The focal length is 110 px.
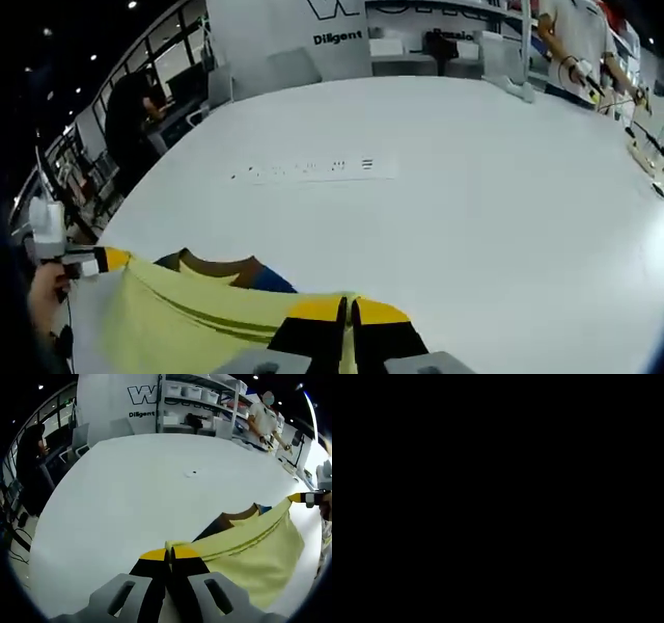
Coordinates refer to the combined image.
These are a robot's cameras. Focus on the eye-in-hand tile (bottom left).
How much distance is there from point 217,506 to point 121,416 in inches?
95.44

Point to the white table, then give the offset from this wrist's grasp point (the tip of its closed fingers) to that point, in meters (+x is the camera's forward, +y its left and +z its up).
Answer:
[145, 488], offset (0.120, 0.048, 0.073)

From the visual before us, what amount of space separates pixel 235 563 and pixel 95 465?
0.485 m

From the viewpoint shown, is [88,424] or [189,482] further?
[88,424]

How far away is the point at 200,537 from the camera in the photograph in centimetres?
16.1

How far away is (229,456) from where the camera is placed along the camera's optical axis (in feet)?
1.528

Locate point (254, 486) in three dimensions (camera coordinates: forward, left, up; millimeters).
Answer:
(285, -290, 41)

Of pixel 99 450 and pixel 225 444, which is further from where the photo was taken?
pixel 225 444

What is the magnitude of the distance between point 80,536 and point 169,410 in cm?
255.3

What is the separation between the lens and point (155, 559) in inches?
3.40

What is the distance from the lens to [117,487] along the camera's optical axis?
0.243 meters

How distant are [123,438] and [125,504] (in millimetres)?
638

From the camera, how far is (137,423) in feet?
6.023

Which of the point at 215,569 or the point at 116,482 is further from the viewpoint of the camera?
the point at 116,482

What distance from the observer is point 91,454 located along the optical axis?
0.423 meters

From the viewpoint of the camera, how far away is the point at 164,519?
0.186 metres

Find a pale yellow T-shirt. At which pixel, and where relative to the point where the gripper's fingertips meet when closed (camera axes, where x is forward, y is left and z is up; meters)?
[249, 545], offset (0.011, -0.138, -0.028)

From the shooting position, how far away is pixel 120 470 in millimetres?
304

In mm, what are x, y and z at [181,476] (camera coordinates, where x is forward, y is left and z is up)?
(287, -33, 58)
